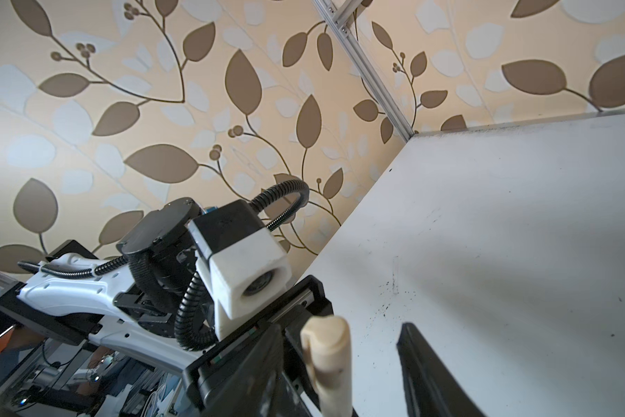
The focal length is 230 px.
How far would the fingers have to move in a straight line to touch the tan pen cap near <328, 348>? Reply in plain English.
The tan pen cap near <328, 348> lies roughly 0.023 metres from the fingertips.
